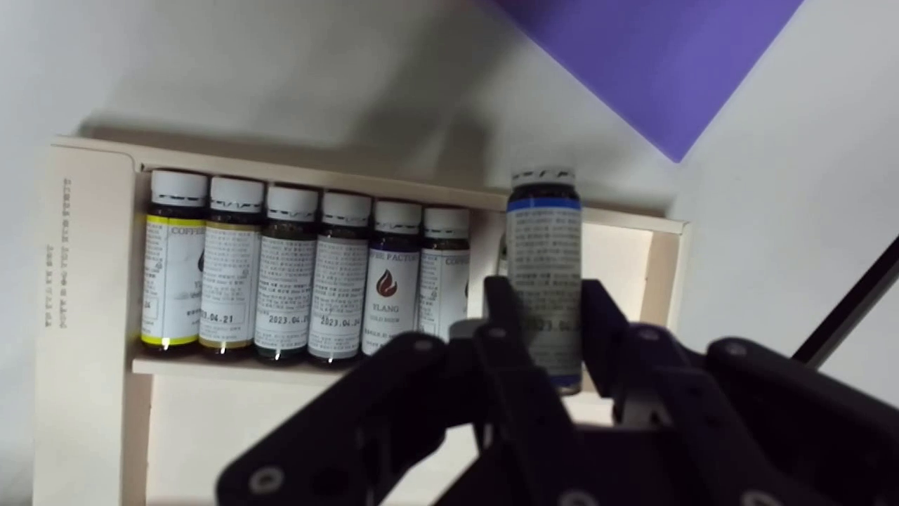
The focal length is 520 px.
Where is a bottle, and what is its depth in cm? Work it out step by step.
Position in the image: (544, 239)
Edge pixels: (510, 281), (580, 281)
Span in the image = 580 - 510 = 70 px
True span ≈ 2.2 cm
Depth = focal length * true span / span in the image = 520 * 2.2 / 70 = 16.3 cm
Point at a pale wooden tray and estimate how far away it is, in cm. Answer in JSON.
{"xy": [85, 330], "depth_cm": 21.9}
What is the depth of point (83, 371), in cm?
22.1
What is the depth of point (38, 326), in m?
0.216
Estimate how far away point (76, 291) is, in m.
0.216
